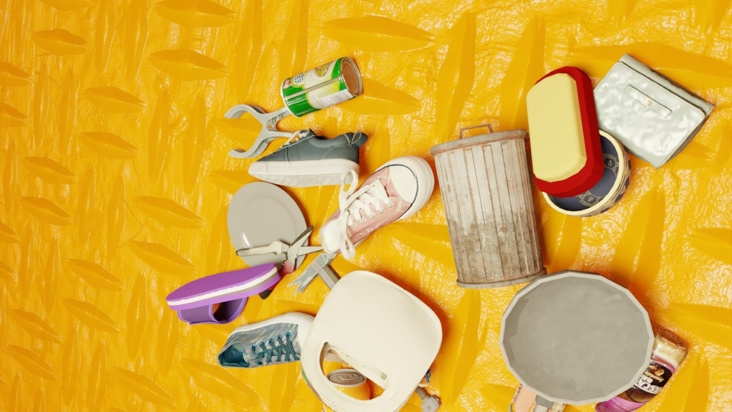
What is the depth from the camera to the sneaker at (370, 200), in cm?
78.5
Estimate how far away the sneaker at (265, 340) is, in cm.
92.4
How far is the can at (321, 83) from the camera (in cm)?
85.9
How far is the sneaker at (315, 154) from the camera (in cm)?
87.1
